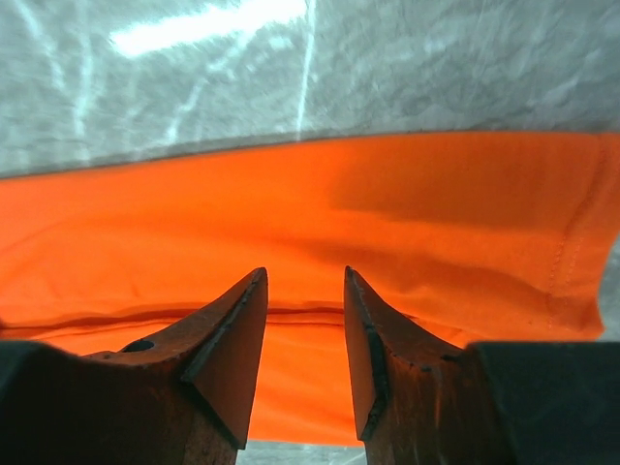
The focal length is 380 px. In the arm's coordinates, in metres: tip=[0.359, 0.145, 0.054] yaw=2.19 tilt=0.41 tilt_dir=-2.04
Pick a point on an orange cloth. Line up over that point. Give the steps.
Orange cloth: pixel (482, 232)
Going straight down, the gripper lands at: (324, 228)
Gap right in the picture ≈ 0.071 m
Gap up in the picture ≈ 0.006 m
Picture right, in the arm's axes = (cos(yaw), sin(yaw)) = (cos(2.19), sin(2.19)) = (-0.580, 0.814)
Picture up, in the arm's axes = (-sin(yaw), cos(yaw)) = (-0.814, -0.580)
Move = gap right × picture right + gap up × picture up = 0.071 × (-0.580, 0.814) + 0.006 × (-0.814, -0.580) = (-0.046, 0.054) m
Goal = tip + move = (0.359, 0.145) + (-0.046, 0.054) = (0.313, 0.199) m
Length of the move = √((-0.046)² + 0.054²) = 0.071 m
Lined up to begin with (within 0.02 m)? 0.071 ≥ 0.02, so no
